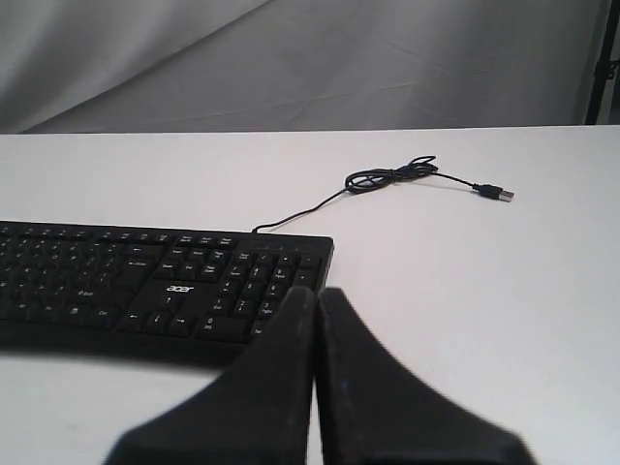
The left/right gap between the gripper fingers and the keyboard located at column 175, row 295 measures 10 cm left.
Looking down the gripper's axis, the fingertips are behind the keyboard by 23 cm.
